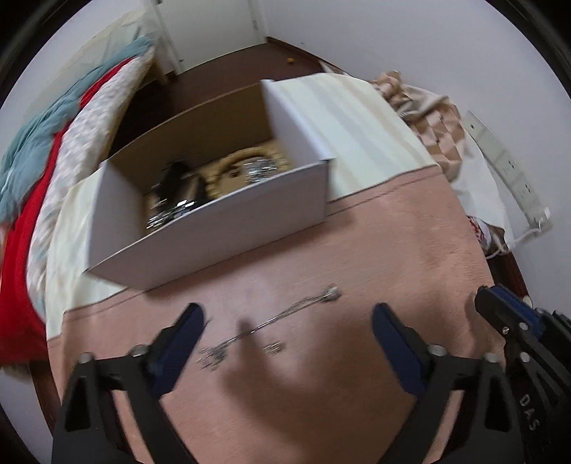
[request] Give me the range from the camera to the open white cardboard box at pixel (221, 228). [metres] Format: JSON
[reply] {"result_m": 0.128}
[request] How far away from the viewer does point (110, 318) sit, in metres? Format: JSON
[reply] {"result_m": 0.159}
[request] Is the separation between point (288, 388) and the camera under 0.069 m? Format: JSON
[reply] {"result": false}
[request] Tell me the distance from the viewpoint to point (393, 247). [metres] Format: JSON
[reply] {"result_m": 0.157}
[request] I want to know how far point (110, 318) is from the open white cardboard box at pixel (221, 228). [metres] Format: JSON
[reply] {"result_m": 0.167}
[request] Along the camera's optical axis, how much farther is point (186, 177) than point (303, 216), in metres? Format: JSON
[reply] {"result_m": 0.046}
